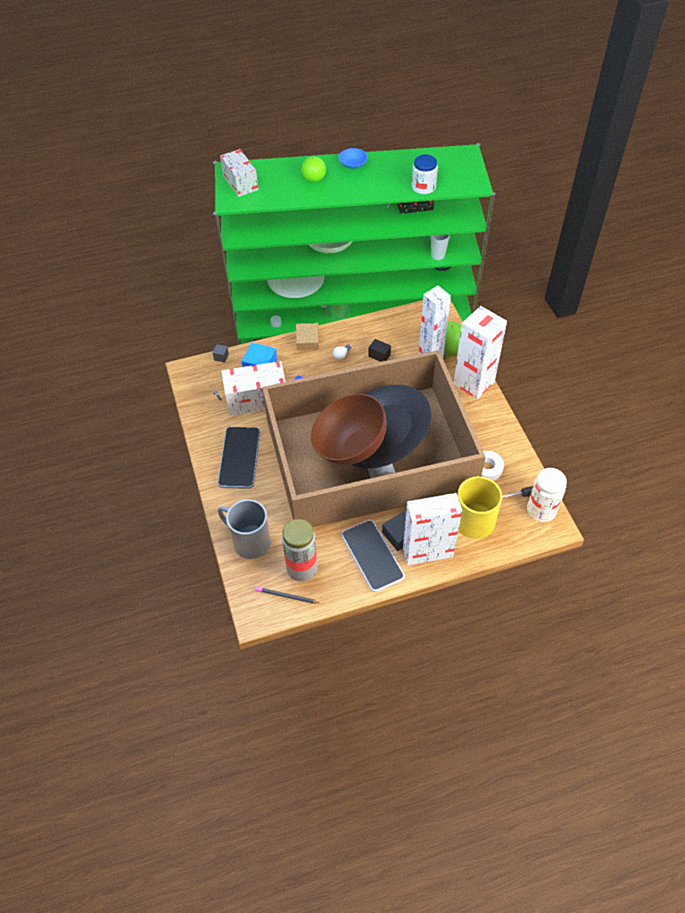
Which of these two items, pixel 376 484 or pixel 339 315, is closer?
pixel 376 484

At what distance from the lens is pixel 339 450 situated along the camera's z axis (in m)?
1.79

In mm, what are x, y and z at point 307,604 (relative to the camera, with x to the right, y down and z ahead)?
(-69, 289, 1647)

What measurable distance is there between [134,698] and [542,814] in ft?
3.88

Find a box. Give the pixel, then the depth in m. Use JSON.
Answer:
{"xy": [307, 336], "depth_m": 2.019}

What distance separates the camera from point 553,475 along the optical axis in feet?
5.47

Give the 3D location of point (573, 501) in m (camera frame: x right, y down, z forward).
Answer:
(0.771, 0.150, 2.800)

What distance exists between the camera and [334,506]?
170.2 centimetres

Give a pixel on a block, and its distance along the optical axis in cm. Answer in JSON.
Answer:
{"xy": [379, 350], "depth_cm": 198.1}

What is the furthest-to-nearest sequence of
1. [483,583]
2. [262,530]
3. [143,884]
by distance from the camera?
1. [483,583]
2. [143,884]
3. [262,530]

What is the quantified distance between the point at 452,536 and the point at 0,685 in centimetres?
156.8

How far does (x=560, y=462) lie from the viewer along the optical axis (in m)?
2.89

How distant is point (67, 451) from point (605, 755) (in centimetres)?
199.3

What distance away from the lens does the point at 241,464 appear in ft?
6.00

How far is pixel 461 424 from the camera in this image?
1.78 meters

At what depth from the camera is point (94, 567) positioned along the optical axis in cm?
268.7

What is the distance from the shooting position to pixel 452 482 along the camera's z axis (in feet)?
5.73

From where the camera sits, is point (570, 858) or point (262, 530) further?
point (570, 858)

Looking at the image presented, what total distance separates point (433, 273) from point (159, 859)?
2066 mm
